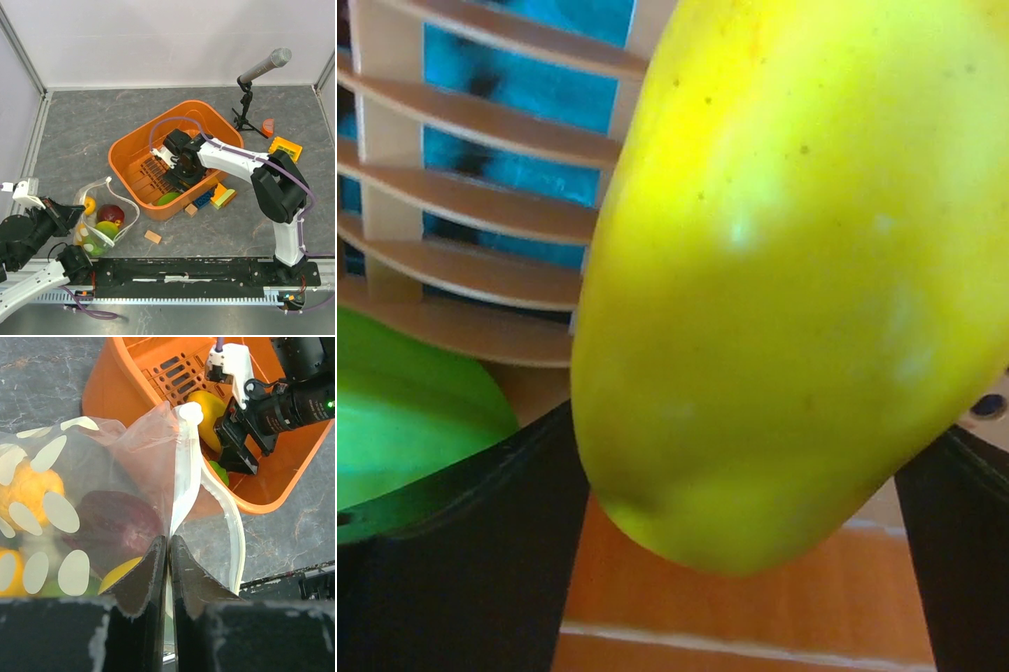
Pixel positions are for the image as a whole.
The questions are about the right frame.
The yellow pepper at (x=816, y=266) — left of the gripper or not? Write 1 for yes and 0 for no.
0
